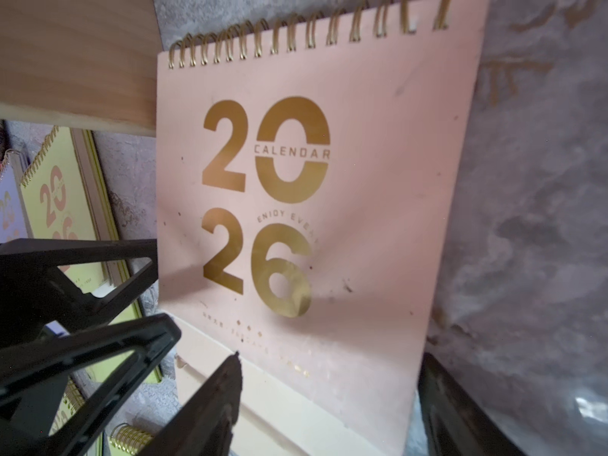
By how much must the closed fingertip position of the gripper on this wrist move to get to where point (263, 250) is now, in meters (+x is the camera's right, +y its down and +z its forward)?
(-0.026, -0.040, 0.015)

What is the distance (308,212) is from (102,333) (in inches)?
3.50

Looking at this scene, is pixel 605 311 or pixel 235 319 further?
pixel 235 319

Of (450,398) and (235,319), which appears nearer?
(450,398)

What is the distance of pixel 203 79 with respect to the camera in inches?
4.65

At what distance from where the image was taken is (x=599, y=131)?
0.197ft

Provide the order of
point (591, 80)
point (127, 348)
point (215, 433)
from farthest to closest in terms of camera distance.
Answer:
point (127, 348)
point (215, 433)
point (591, 80)

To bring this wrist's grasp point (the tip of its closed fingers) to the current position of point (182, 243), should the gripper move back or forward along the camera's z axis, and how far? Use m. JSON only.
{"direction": "forward", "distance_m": 0.048}

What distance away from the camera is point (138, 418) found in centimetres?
25.3

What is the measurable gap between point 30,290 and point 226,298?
115 mm

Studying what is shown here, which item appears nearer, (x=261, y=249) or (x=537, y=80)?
(x=537, y=80)

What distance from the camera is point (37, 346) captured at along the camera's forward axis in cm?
9.8

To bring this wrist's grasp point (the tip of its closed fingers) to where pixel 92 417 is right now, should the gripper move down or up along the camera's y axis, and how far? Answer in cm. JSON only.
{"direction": "down", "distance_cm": 2.1}

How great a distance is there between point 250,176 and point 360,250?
0.182 feet

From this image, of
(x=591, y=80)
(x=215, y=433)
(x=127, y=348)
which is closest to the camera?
(x=591, y=80)

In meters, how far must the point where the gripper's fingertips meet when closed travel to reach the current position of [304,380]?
0.018

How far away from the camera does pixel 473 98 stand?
75 mm

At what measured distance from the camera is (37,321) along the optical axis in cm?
16.4

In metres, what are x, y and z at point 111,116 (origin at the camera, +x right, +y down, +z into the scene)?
(-0.090, -0.049, 0.128)

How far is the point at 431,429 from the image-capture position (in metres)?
0.078

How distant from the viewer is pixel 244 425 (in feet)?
0.473

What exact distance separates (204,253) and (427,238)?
106 mm

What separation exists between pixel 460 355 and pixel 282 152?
0.095 metres

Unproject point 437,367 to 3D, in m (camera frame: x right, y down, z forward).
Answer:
(0.044, 0.042, 0.081)

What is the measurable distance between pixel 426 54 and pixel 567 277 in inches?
2.84

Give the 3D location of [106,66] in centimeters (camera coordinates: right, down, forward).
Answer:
(-9.3, -7.1, 12.8)

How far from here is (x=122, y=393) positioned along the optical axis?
0.379 ft
